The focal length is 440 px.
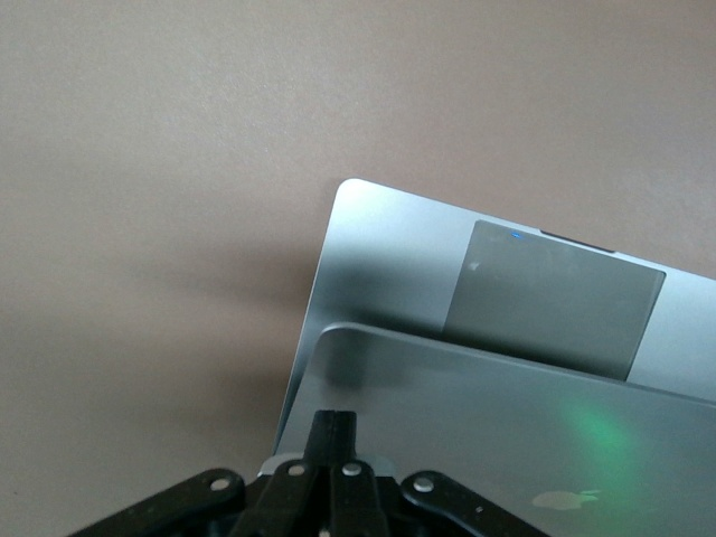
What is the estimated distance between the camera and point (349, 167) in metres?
0.250

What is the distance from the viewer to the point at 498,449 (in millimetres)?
250

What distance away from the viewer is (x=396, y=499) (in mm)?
112

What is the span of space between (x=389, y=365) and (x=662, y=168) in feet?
0.698

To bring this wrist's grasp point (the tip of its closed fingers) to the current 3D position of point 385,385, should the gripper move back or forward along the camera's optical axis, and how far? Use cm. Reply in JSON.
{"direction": "forward", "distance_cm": 6.2}

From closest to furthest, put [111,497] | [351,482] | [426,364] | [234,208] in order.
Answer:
[351,482], [426,364], [234,208], [111,497]

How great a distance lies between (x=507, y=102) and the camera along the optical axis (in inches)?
9.93

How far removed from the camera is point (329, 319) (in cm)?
26.1

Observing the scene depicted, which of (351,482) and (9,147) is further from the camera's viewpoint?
(9,147)

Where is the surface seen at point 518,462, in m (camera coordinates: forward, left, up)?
(0.256, -0.093, -0.113)

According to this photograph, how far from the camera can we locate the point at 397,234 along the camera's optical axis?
0.837 ft

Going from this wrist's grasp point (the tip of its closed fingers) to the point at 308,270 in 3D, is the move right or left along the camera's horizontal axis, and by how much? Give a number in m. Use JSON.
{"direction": "left", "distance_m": 0.021}

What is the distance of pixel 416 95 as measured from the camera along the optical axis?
0.247 meters

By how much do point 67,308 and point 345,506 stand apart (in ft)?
0.747

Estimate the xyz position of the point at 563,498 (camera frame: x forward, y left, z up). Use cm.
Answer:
(27.3, -12.8, -14.3)

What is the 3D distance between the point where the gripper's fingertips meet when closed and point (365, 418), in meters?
0.070

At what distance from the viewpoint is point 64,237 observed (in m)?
0.242

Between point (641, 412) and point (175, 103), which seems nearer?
point (175, 103)

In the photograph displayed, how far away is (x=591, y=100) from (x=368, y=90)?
0.439 feet

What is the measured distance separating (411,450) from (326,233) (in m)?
0.133

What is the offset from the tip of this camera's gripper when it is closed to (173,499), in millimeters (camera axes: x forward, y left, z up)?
(-62, 34, 8)

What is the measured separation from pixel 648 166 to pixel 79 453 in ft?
1.297

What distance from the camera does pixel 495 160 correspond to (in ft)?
0.846

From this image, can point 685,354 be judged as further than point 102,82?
Yes

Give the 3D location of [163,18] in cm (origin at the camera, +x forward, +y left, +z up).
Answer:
(22.6, 10.4, 13.4)

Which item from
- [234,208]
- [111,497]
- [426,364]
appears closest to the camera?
[426,364]

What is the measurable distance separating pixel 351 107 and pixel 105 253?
0.163 metres
